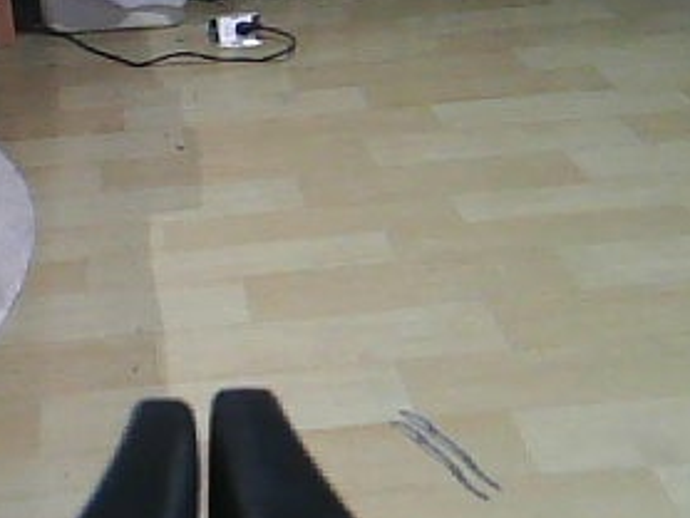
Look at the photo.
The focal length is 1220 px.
<question>What's the depth of pixel [400, 496] in this frame in cm? Round it. Say it as you would aloud.</question>
<answer>one hundred fifty-one centimetres</answer>
<question>What's the depth of pixel [661, 348] in this frame in cm? Round it. Say it as you would aloud.</question>
<answer>one hundred seventy-eight centimetres</answer>
<question>What's the depth of pixel [435, 149] in this frame in cm? Round it. Say it as you would aloud.</question>
<answer>two hundred thirty centimetres</answer>
<question>What's the depth of pixel [155, 434] in this frame in cm? Round it. Say it as you would aloud.</question>
<answer>eleven centimetres</answer>
